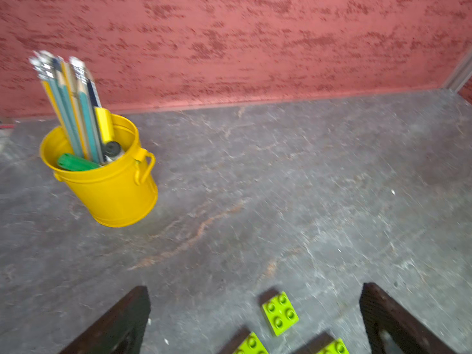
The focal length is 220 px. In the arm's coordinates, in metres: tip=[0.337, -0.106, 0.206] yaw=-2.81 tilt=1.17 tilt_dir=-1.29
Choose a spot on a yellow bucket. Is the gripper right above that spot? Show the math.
Yellow bucket: pixel (116, 192)
Spot straight below the gripper: (235, 339)
Error right in the image ≈ -0.153 m
Error up in the image ≈ 0.128 m
Image right, in the arm's axes = (cos(yaw), sin(yaw)) = (cos(-2.81), sin(-2.81)) = (-0.946, -0.326)
Image up, in the arm's axes = (-sin(yaw), cos(yaw)) = (0.326, -0.946)
Move = error right × image right + error up × image up = -0.153 × (-0.946, -0.326) + 0.128 × (0.326, -0.946) = (0.186, -0.071) m
Goal = tip + move = (0.337, -0.106) + (0.186, -0.071) = (0.523, -0.177) m
Length of the move = √(0.186² + (-0.071)²) = 0.199 m
Lined up (within 0.02 m)? 0.199 ≥ 0.02, so no
